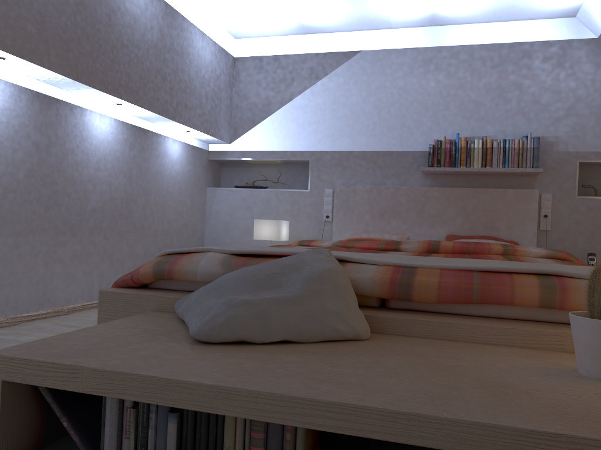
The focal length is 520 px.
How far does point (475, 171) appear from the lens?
164 inches

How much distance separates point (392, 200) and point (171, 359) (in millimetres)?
3493

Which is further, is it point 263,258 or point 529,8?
point 529,8

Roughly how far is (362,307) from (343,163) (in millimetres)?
3106

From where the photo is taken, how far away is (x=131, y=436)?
110 cm

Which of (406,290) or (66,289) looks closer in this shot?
(406,290)

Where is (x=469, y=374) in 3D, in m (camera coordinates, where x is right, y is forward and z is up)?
(0.36, 1.12, -0.32)

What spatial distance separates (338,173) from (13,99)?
8.72 feet

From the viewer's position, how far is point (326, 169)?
4694 mm

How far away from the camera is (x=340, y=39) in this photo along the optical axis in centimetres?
468

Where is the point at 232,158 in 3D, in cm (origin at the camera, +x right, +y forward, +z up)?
(-65, 495, 63)

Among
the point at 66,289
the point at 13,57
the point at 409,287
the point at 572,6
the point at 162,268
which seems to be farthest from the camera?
the point at 572,6

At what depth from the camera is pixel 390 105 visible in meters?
4.54

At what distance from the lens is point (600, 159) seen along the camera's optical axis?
4073mm

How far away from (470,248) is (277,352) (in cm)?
232

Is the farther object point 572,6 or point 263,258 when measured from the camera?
point 572,6

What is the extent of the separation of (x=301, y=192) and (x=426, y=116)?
1.28m

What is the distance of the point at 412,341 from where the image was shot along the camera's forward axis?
143 cm

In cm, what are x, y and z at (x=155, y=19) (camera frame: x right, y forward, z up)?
(-102, 367, 145)

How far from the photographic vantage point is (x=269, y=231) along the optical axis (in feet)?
14.0

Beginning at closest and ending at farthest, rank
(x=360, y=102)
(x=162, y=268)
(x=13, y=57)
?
(x=162, y=268), (x=13, y=57), (x=360, y=102)

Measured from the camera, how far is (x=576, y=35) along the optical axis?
13.6ft

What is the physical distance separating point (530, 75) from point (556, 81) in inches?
7.9
